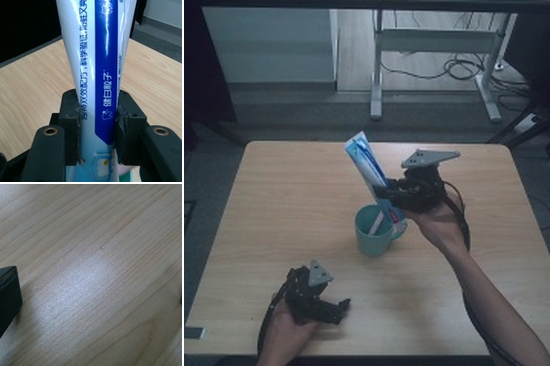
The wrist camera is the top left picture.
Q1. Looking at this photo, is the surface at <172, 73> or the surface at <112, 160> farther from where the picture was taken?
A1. the surface at <172, 73>

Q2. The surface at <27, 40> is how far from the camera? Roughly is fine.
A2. 69 cm

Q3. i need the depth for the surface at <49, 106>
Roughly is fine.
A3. 36 cm

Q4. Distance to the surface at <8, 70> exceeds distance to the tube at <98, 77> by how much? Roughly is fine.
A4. 37 cm

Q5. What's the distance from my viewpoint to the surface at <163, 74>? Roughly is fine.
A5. 41 cm

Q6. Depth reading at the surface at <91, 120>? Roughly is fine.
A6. 8 cm

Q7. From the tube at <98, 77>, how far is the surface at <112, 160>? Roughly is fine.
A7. 4 cm

